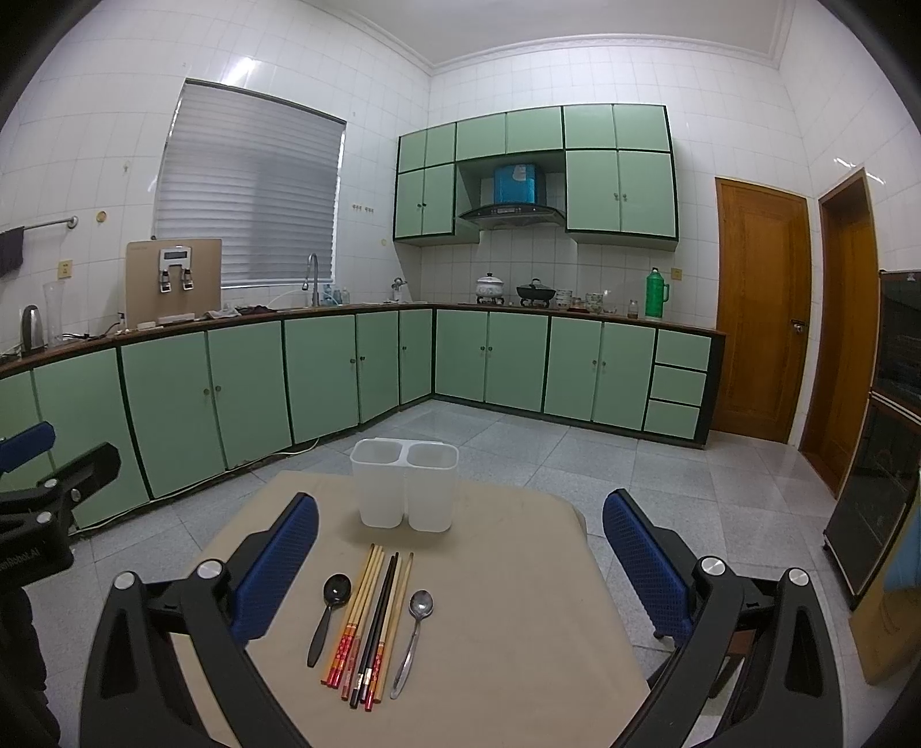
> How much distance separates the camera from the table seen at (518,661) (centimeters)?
Roughly 28.3 centimeters.
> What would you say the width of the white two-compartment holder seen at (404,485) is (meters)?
Roughly 0.141 meters.
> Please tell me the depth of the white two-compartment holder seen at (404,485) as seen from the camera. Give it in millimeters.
Roughly 482 millimeters.
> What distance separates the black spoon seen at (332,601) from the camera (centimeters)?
Roughly 34.6 centimeters.
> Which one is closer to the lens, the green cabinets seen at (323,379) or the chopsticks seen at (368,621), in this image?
The chopsticks.
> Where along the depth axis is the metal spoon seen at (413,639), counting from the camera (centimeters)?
Roughly 30.9 centimeters.
